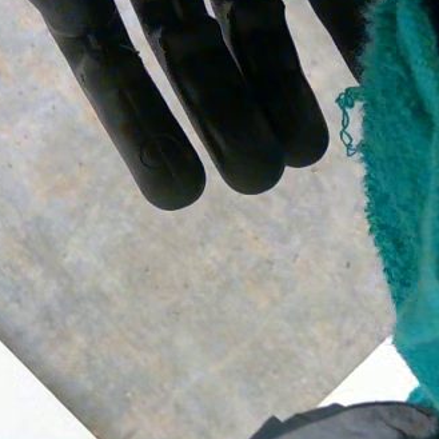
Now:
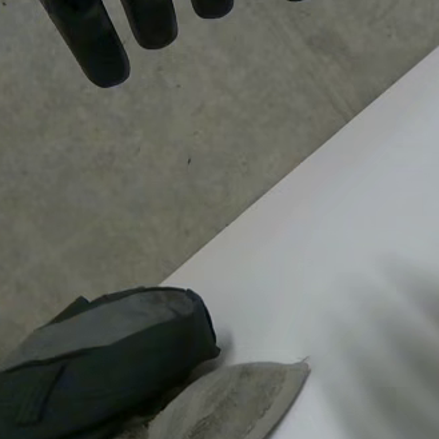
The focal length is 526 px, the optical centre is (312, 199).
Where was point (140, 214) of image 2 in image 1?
[300, 324]
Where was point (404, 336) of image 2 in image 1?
out of view
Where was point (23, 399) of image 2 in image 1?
out of view
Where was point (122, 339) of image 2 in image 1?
out of view
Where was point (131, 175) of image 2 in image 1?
[290, 283]
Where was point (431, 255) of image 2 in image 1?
out of view
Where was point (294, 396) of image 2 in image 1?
out of view
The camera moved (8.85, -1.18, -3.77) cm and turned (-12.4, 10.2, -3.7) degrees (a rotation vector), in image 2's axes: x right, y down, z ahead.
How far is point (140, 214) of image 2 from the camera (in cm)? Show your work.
Match in image 1: (300, 324)
Lens distortion: small
Corrected for the turn = (300, 324) rotated by (12.4, -10.2, 3.7) degrees = (202, 205)
Parallax in x = 202 - 140 = 62 px
Pixels from centre = 202 - 312 = -110 px
Depth = (focal length * move right - pixels from centre * move ahead) / parallax = (526 * 8.85 - (-110) * (-3.77)) / 62 = (4655.1 - 414.7) / 62 = 4240.4 / 62 = 68.4 cm
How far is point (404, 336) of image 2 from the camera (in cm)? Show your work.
Match in image 1: out of view, so can't triangulate
Depth ≈ 29.0 cm
